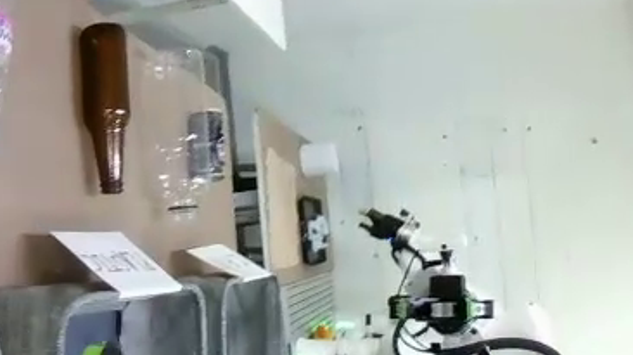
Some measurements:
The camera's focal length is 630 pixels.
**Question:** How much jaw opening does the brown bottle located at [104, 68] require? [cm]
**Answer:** 5.1 cm

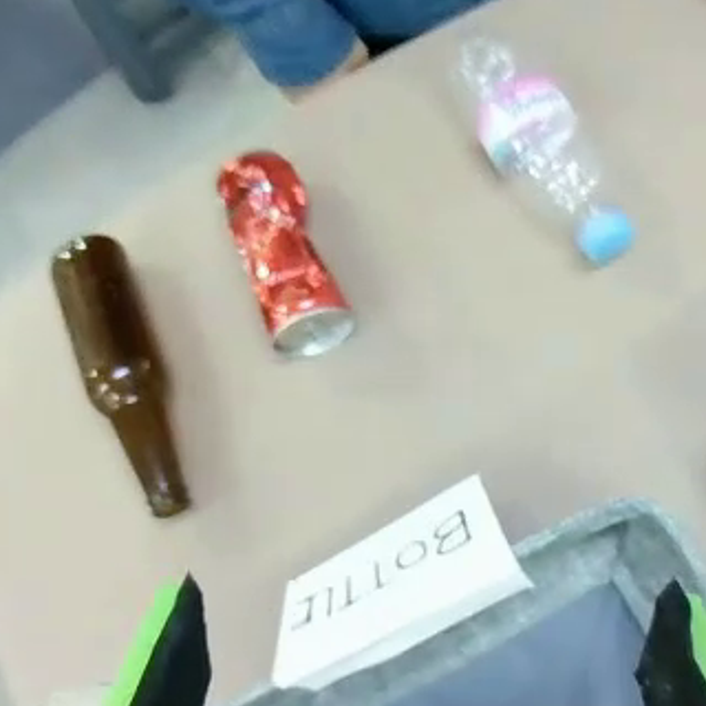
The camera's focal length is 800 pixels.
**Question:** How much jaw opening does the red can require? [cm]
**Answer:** 4.2 cm

